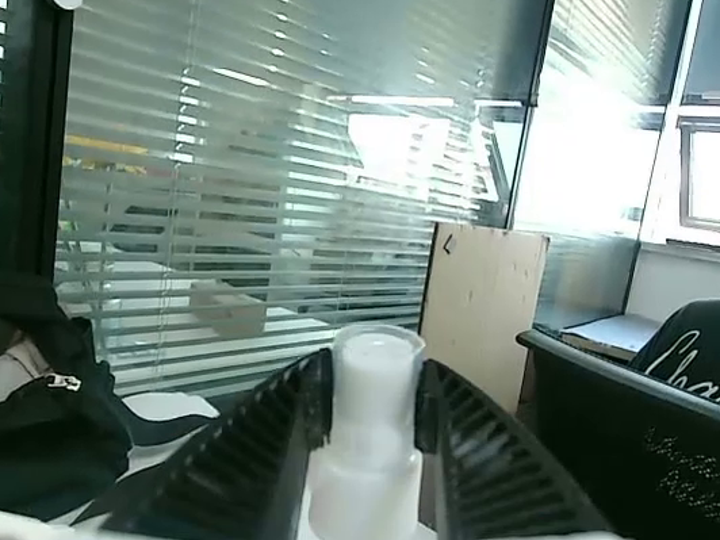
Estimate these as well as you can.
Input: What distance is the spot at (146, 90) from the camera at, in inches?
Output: 31.7 in
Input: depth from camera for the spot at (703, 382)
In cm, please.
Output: 76.3 cm
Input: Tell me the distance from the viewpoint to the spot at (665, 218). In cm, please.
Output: 251.9 cm
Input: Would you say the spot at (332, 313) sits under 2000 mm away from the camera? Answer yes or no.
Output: yes
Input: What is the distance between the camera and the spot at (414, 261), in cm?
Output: 130.0 cm
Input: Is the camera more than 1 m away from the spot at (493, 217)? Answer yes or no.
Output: yes
